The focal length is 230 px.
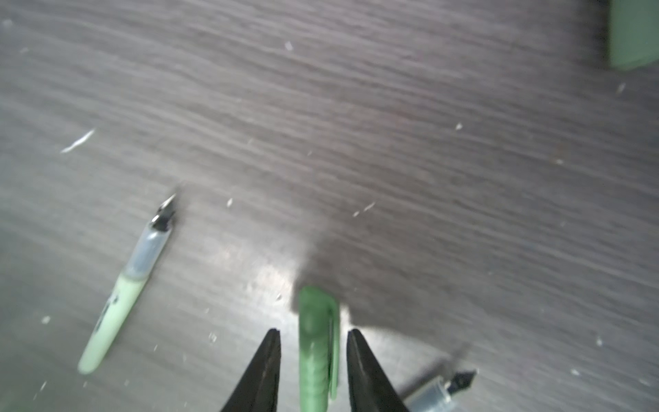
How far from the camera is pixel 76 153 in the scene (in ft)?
0.376

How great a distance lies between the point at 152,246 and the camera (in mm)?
107

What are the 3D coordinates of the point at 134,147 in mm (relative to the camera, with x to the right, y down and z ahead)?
(-83, -27, 107)

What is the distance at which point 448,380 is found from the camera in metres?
0.099

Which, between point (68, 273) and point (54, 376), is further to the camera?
point (54, 376)

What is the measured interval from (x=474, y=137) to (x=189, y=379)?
17.9cm

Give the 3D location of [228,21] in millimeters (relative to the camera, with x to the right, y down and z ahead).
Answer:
(-33, -66, 87)

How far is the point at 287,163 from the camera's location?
0.094 meters

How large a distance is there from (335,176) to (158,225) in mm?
82

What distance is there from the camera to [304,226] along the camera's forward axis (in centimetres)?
9.9

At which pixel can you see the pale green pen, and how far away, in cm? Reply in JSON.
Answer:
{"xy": [121, 296], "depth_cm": 11.4}

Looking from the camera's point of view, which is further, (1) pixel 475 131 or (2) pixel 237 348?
(2) pixel 237 348

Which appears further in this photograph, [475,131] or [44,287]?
[44,287]

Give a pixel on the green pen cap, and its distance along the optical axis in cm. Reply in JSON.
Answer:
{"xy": [316, 349], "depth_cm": 9.6}

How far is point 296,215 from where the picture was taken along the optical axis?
0.099 meters

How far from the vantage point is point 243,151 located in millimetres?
97

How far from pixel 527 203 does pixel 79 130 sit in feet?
0.633

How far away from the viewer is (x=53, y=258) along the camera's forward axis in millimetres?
134

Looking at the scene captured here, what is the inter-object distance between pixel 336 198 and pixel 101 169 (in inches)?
4.57
